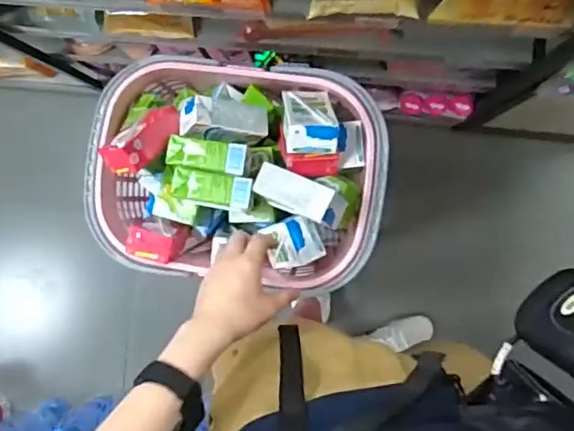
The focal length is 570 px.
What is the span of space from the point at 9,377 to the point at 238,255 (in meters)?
1.26

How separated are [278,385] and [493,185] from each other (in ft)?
4.35

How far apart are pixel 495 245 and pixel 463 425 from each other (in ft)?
4.57

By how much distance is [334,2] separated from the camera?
71.0 centimetres

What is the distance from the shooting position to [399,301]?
6.415 ft

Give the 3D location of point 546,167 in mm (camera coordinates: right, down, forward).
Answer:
(695, -137, 1615)

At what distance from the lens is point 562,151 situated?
156.9 centimetres

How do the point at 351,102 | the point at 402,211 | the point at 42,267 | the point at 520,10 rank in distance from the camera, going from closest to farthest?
the point at 520,10, the point at 351,102, the point at 42,267, the point at 402,211

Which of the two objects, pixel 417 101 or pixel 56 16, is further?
pixel 417 101

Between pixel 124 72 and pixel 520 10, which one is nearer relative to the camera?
pixel 520 10

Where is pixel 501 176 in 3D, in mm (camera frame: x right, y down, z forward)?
(610, -119, 1712)

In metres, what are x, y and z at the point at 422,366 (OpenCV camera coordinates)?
(0.120, 0.136, 0.545)

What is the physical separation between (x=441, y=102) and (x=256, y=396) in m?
0.81

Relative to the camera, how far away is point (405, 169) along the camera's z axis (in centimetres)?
182.7

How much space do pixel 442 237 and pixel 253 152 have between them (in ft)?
3.94

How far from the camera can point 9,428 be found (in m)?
1.41

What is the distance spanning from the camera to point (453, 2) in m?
0.70

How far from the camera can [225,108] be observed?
0.75 meters

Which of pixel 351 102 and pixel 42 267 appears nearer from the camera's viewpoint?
pixel 351 102

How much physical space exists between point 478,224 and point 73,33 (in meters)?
1.30

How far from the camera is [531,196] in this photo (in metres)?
1.68

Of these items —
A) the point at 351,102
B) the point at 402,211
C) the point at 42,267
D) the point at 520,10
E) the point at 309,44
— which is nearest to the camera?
the point at 520,10

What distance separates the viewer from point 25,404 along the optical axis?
158.2 cm
